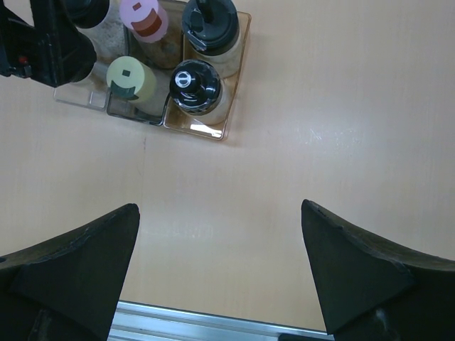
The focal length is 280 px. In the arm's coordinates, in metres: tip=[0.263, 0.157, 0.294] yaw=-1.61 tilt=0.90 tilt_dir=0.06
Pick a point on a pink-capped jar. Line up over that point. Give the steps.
Pink-capped jar: pixel (153, 26)
Spot straight below the gripper: (249, 189)
Gap right in the picture ≈ -0.097 m
Gap up in the picture ≈ 0.187 m
Picture right, in the arm's axes = (cos(yaw), sin(yaw)) = (cos(-1.61), sin(-1.61)) = (-0.039, -0.999)
Picture up, in the arm's axes = (-sin(yaw), cos(yaw)) = (0.999, -0.039)
Move = gap right × picture right + gap up × picture up = -0.097 × (-0.039, -0.999) + 0.187 × (0.999, -0.039) = (0.191, 0.090) m
Target = tip + move = (0.263, 0.157) + (0.191, 0.090) = (0.454, 0.247) m
Length of the move = √(0.191² + 0.090²) = 0.211 m
Lined up to begin with (within 0.02 m)? 0.211 ≥ 0.02, so no
